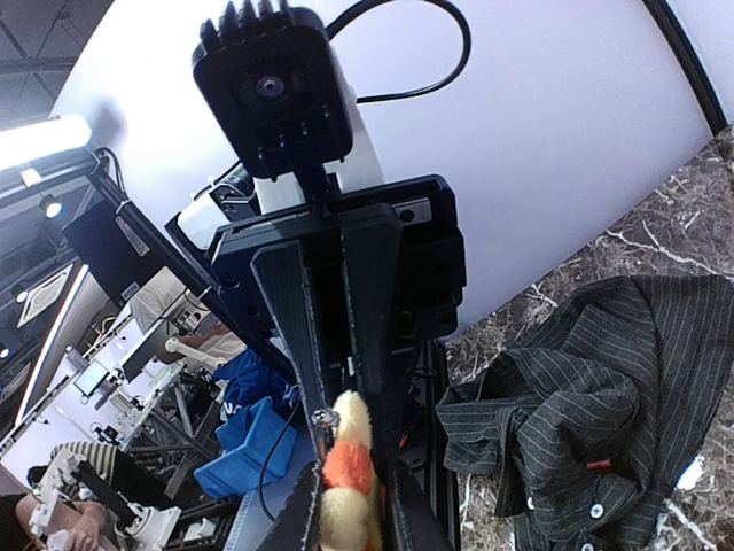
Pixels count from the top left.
The 3D distance between the surface at (420, 459) and the surface at (360, 409) comes to 45.0 cm.
Looking through the camera, the surface at (420, 459) is about 48.9 cm away.
Measured from the camera, the surface at (236, 532) is 65.6 cm away.
The distance of the surface at (210, 286) from the surface at (640, 32) is about 95.6 cm.
Measured from the camera, the surface at (640, 32) is 46.6 cm away.
The surface at (88, 392) is at a depth of 275.7 cm.
From the look of it, the surface at (506, 191) is 61.1 cm from the camera.
Between the surface at (360, 409) and the surface at (210, 286), the more distant from the lens is the surface at (210, 286).
